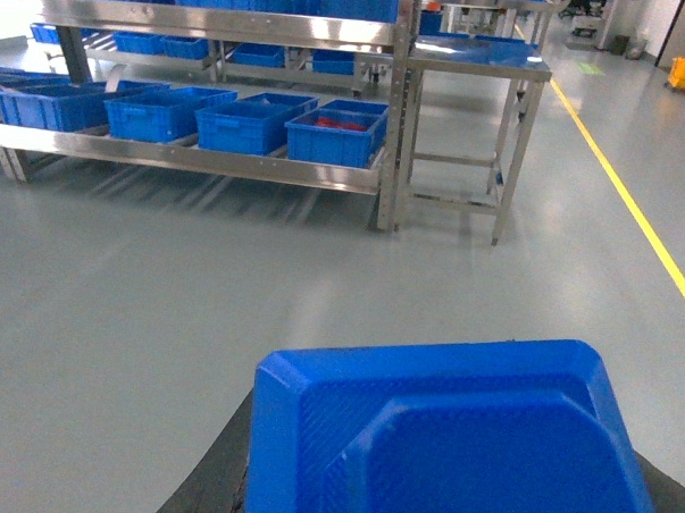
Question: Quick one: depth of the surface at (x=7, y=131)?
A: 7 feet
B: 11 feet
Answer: A: 7 feet

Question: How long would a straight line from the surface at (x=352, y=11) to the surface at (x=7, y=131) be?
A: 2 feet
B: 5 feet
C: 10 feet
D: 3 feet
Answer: B: 5 feet

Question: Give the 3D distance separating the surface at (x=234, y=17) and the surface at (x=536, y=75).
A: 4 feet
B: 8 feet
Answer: A: 4 feet

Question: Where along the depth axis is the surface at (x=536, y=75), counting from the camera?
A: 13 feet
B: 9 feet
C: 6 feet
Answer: C: 6 feet

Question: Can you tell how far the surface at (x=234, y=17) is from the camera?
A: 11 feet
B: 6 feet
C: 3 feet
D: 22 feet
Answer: B: 6 feet

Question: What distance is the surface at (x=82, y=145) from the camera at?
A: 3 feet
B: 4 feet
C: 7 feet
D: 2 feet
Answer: C: 7 feet

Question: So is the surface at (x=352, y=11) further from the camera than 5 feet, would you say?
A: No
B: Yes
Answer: B: Yes

